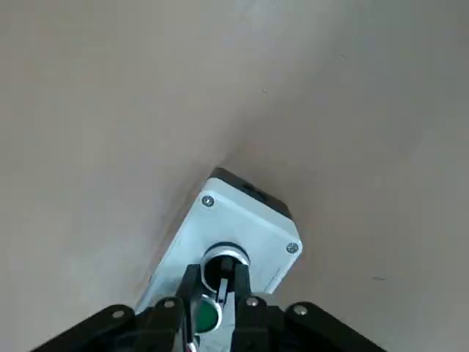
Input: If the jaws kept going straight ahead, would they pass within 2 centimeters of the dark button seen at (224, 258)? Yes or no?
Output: yes
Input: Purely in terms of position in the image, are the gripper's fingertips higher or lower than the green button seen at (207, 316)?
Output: higher
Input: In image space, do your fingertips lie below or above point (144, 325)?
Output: above
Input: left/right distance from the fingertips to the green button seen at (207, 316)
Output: left: 0.8 centimeters
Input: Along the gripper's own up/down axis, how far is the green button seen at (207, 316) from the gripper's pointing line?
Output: down: 2.7 centimeters
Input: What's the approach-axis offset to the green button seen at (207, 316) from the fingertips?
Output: 0.5 centimeters
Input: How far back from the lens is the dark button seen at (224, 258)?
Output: 15.8 centimeters
